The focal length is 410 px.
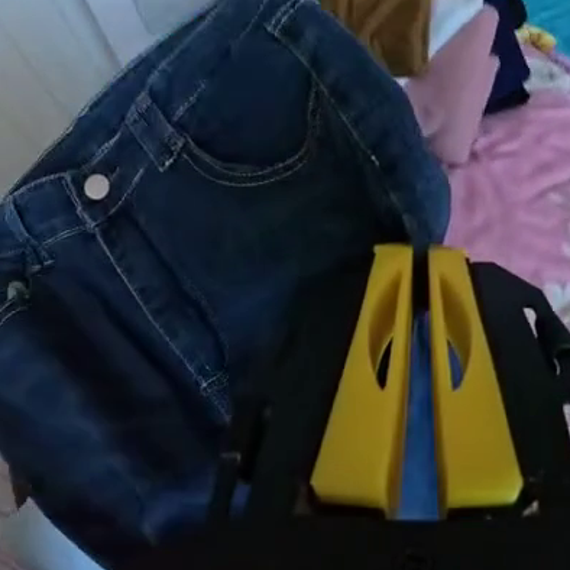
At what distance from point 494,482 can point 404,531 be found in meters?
0.02

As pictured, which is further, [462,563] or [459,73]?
[459,73]

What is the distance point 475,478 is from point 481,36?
52.1cm

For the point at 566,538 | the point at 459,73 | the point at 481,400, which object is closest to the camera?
the point at 566,538

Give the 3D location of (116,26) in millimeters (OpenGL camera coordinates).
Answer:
(-477, 623, -902)

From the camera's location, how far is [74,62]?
3.419ft

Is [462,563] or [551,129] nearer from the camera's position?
[462,563]

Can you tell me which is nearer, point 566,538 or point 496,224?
point 566,538

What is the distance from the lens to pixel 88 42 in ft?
3.27

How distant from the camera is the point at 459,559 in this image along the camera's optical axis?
0.04 meters

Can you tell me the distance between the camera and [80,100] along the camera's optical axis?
3.791 ft

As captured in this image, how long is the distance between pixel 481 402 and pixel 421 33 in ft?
1.62

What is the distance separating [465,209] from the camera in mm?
520

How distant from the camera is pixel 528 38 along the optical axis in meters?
0.61

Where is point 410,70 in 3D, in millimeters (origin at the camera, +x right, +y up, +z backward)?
(146, 274, -454)

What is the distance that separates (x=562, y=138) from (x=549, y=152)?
0.04 meters

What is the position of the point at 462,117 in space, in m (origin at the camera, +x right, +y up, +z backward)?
(0.230, 0.228, -0.481)

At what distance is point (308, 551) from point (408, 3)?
1.776 ft

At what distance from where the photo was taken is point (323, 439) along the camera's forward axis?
71 mm

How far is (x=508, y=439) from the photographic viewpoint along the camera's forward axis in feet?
0.20

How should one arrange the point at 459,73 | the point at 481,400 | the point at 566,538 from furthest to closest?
the point at 459,73 → the point at 481,400 → the point at 566,538

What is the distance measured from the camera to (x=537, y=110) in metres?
0.53
